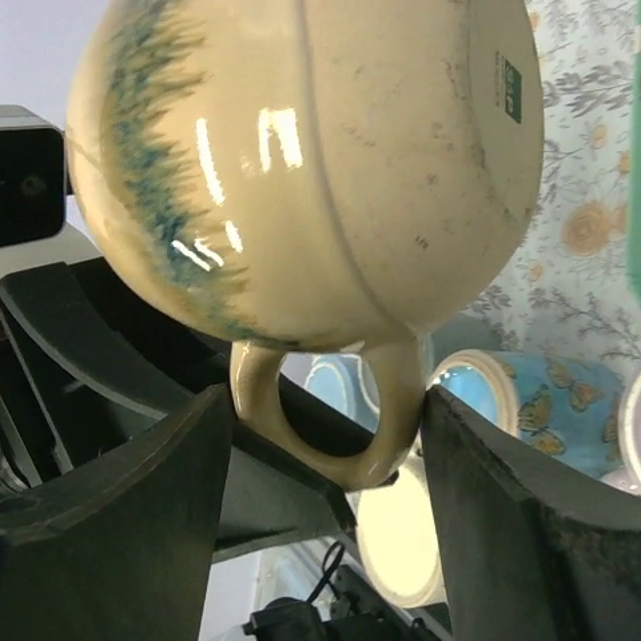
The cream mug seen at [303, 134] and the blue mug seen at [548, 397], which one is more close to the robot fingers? the cream mug
